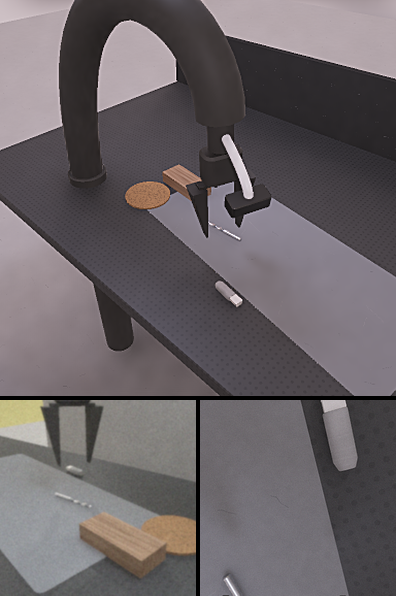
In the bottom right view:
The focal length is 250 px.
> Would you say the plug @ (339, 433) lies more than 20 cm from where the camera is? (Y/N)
N
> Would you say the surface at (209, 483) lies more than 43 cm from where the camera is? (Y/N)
N
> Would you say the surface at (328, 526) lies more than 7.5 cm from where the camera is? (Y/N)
Y
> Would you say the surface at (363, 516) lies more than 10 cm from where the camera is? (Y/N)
Y
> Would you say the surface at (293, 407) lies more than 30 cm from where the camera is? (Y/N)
N
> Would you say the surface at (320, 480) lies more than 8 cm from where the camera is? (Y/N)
Y
